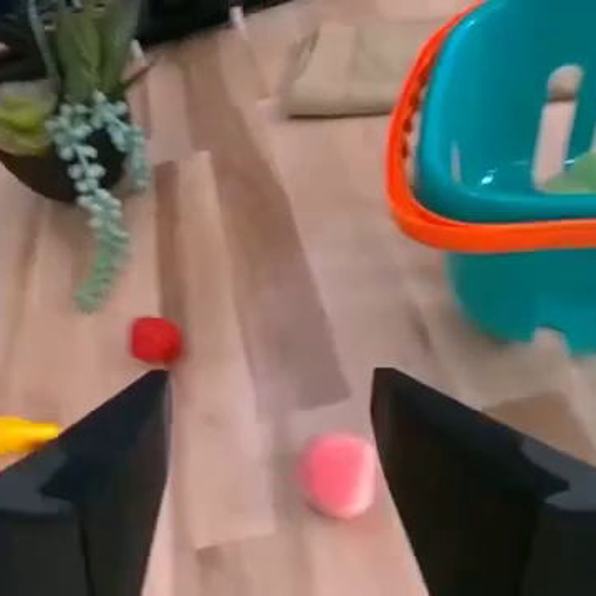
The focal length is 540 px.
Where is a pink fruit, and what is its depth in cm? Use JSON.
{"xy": [340, 457], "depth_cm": 19.5}
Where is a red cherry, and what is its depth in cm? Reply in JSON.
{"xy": [156, 340], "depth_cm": 27.1}
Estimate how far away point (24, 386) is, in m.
0.291
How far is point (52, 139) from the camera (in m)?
0.340
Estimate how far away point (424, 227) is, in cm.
17.9
